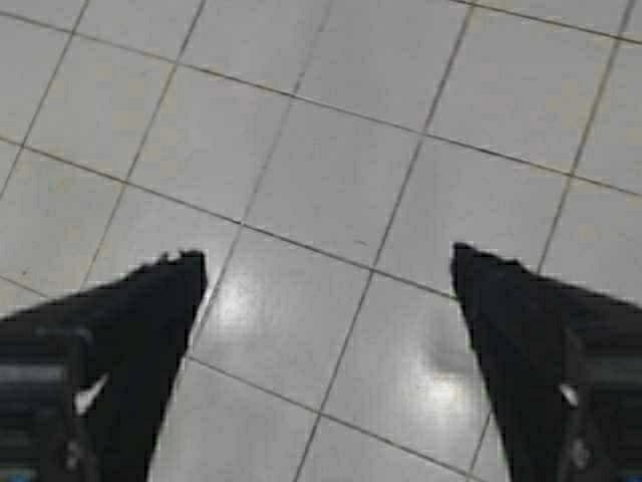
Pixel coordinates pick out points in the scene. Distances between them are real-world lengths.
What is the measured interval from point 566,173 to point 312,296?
51.9cm

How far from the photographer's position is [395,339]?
1176mm

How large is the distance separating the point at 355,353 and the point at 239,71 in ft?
2.043

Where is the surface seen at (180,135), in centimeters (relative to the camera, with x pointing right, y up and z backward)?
(-34.9, 18.9, -133.7)

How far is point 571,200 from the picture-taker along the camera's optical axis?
3.809ft

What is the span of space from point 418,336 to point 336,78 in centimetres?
53.1

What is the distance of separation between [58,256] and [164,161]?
0.976 feet

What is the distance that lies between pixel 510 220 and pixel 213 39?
0.721 meters

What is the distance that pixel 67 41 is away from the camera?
1.437m

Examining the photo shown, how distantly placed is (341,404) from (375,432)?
78 millimetres

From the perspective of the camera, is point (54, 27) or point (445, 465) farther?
point (54, 27)

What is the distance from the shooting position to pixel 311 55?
131.1cm

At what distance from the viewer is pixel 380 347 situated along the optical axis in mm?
1178

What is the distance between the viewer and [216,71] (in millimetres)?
1348

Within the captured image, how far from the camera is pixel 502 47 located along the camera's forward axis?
1.236 meters

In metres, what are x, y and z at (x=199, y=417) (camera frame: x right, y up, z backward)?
(-0.283, -0.361, -1.221)

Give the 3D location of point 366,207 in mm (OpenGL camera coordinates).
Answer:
(33, 36, -1230)

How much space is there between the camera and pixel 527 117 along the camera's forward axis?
1203 millimetres

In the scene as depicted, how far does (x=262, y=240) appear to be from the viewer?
4.131 ft
